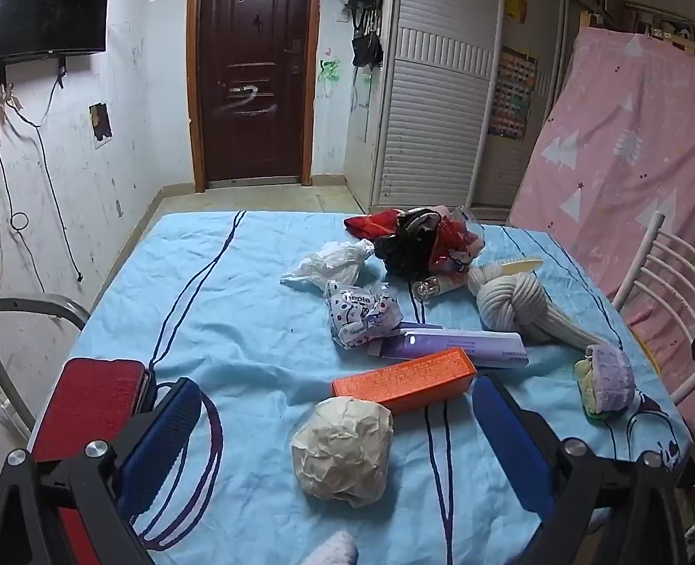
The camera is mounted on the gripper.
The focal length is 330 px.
Depth of the spot at 107,425 from the viewer? I need it in cm. Digits only.
Answer: 14.4
What's the depth of the spot at 596,182 in this frame? I need it in cm. Digits only.
Answer: 113.0
Report the depth value at the spot at 68,261. I need it in cm. Digits only.
Answer: 93.2
Is the spot at 234,250 located more distant from the camera compared to the spot at 300,42? Yes or no?
Answer: No
How far does the camera sit from the spot at 168,205? I need it in cm. Digits only.
Answer: 207.8
The spot at 564,131 is how far from the camera? I need it in cm. Digits only.
Answer: 126.3
The spot at 107,425 from the spot at 300,42, distance? I need it in cm. Digits only.
Answer: 245.7
What's the as-the-crow-flies distance from the spot at 564,131 to the spot at 68,261? I need it in cm. Digits only.
Answer: 231.5
